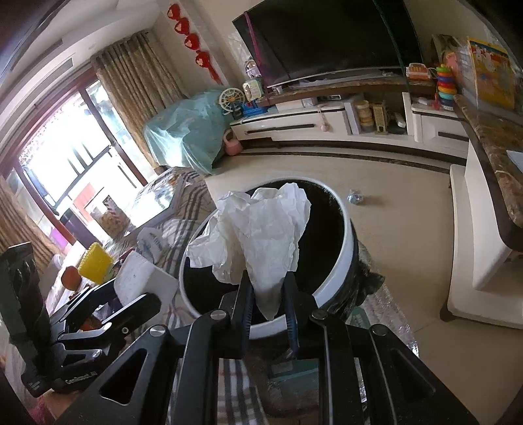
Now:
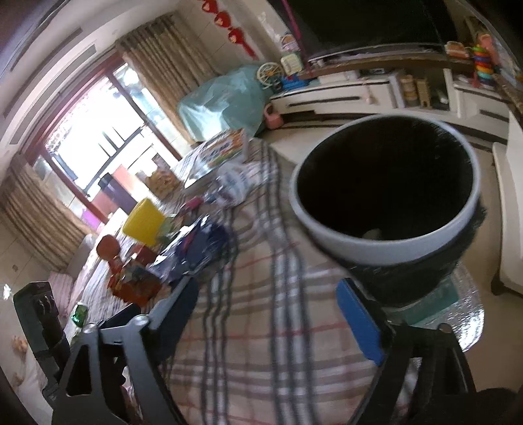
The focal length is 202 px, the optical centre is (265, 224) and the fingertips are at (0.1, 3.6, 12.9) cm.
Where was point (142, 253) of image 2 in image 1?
[90, 295]
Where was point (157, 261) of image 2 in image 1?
[98, 307]
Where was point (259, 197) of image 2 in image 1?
[165, 262]
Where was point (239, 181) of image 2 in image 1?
[154, 245]
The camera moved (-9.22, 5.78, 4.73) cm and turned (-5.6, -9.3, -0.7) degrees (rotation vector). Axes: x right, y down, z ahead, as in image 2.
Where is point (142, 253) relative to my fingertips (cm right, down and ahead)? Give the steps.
Same point in image 1: (90, 295)
Lens distortion: too large to triangulate
Estimated depth ≈ 26.6 cm
Right of the camera ≈ -18.9 cm
Down from the camera ≈ 4.4 cm
From the fingertips = (right, down, depth) − fingertips = (-18.9, 4.4, 26.6) − (0.1, 3.6, 12.9) = (-19.0, 0.8, 13.7) cm
Between the fingers? no
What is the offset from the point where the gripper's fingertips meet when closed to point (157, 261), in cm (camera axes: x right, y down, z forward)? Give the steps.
Same point in image 1: (98, 307)
Lens distortion: too large to triangulate
Estimated depth ≈ 21.3 cm
Right of the camera ≈ -13.0 cm
Down from the camera ≈ 4.4 cm
From the fingertips = (right, down, depth) − fingertips = (-13.0, 4.4, 21.3) − (0.1, 3.6, 12.9) = (-13.1, 0.8, 8.4) cm
Between the fingers? no
